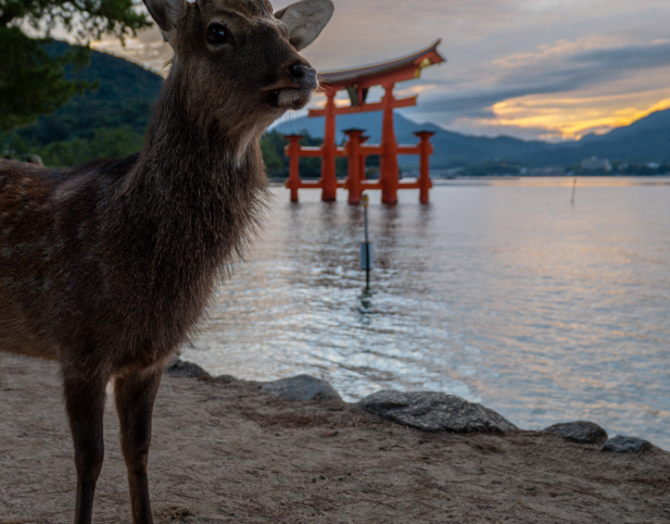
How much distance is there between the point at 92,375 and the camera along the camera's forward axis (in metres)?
2.54

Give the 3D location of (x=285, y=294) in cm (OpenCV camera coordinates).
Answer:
(-106, 72, 1427)

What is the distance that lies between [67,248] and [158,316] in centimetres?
49

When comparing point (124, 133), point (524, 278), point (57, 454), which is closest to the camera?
point (57, 454)

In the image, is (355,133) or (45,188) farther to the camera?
(355,133)

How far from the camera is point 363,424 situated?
16.8 feet

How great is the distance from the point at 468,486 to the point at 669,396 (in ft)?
17.7

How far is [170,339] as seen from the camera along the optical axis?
2.63 metres

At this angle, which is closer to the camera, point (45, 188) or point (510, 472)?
point (45, 188)

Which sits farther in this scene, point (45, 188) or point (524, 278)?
point (524, 278)

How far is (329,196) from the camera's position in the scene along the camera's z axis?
45.5 metres

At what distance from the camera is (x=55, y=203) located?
112 inches

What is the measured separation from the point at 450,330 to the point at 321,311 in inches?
103

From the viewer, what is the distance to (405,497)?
3720 mm

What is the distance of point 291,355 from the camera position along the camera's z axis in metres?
9.23

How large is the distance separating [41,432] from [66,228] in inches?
101

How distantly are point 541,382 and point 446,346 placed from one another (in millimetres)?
2041

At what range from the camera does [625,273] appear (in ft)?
60.4

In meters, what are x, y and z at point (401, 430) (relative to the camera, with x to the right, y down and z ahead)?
(0.54, 1.32, 4.99)

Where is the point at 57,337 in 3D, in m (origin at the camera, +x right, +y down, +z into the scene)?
(-1.09, 0.29, 2.61)

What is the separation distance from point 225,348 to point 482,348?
4.07 metres

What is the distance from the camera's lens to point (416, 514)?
3.50 m

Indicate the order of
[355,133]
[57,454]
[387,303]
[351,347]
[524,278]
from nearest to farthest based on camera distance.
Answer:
[57,454]
[351,347]
[387,303]
[524,278]
[355,133]
